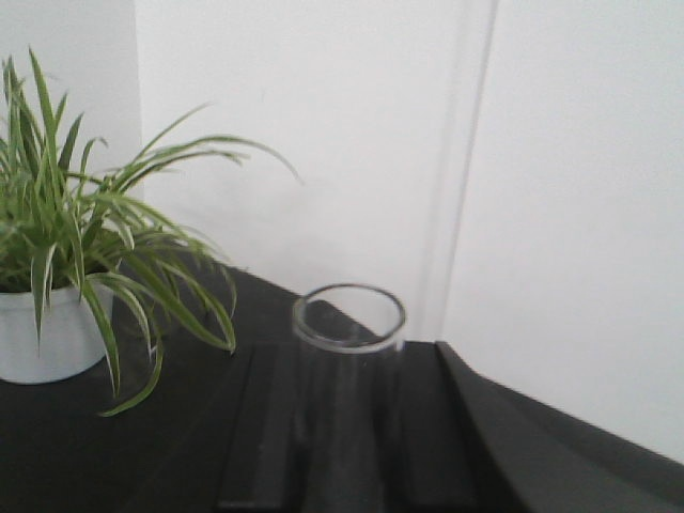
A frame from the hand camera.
### Camera-to-surface at column 95, row 469 range? Answer in a sentence.
The estimated depth of the surface at column 95, row 469 from the camera is 53.2 cm.

### What's the spatial distance between the surface at column 84, row 253 and the surface at column 539, row 258? Answer in a sentence.
The 3D distance between the surface at column 84, row 253 and the surface at column 539, row 258 comes to 55.6 cm.

### Does the surface at column 333, row 438 appear closer to the camera than the surface at column 539, row 258 in this picture? True or false?
True

### The surface at column 84, row 253 is how far from the camera? Answer in a sentence.
The distance between the lens and the surface at column 84, row 253 is 62.7 cm.

### Along the optical axis, what's the offset from the surface at column 513, row 298 to the surface at column 155, row 66? Answer in a sentence.
Compared with the surface at column 513, row 298, the surface at column 155, row 66 is farther from the lens by 34.8 cm.

